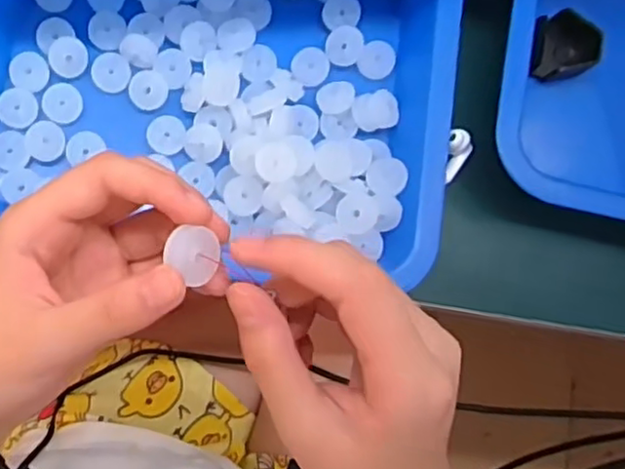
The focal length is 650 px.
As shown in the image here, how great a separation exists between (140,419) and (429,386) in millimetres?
354

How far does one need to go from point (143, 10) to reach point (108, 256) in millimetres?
171

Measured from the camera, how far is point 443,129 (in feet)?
1.193

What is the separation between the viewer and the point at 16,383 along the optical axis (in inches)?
8.21

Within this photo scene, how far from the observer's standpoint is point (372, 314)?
201 mm

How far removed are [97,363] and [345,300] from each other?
16.93 inches

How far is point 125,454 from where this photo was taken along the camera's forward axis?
472 mm

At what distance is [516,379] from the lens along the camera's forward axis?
1.375 meters

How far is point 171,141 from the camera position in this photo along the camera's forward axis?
0.346 metres

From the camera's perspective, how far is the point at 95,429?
478mm

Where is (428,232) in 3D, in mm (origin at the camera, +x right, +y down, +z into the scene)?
(56, 0, 350)

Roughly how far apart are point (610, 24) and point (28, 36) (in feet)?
1.108

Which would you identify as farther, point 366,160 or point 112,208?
point 366,160

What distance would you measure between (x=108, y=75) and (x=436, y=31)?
0.591ft

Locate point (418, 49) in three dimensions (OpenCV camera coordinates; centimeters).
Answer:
(5.6, -10.3, 38.3)

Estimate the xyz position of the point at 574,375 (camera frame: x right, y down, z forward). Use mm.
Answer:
(456, 257, 1263)

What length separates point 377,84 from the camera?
0.390 meters

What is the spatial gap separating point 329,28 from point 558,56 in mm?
141

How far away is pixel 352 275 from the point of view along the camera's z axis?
20.1cm

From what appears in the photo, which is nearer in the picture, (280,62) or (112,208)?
(112,208)
